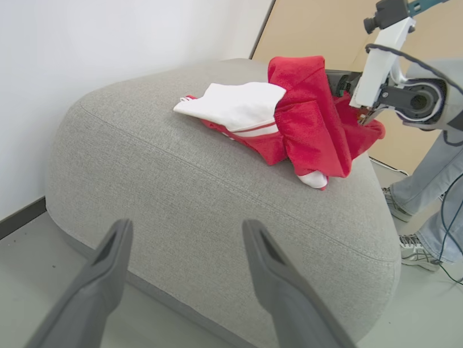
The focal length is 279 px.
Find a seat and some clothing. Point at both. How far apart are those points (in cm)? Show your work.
Seat: pixel (198, 206), depth ≈ 35.8 cm
Clothing: pixel (313, 122), depth ≈ 33.0 cm
Gap in the image plane ≈ 17.0 cm
Depth gap = 35.8 - 33.0 = 2.8 cm
Total distance = sqrt(gap in the image plane^2 + depth gap^2) = sqrt(17.0^2 + 2.8^2) = 17.2 cm
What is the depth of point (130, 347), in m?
0.467
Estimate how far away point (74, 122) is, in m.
0.399
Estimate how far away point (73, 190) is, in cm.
41.9
